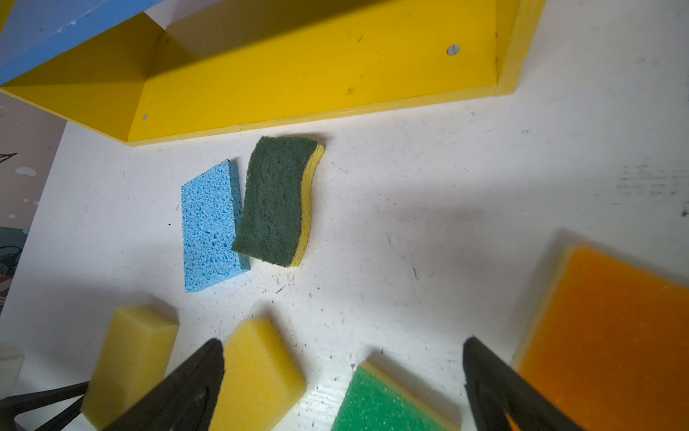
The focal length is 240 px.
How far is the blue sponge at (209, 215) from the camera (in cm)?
25.9
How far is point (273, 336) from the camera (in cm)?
20.5
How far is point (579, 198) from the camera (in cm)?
15.3
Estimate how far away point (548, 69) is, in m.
0.18
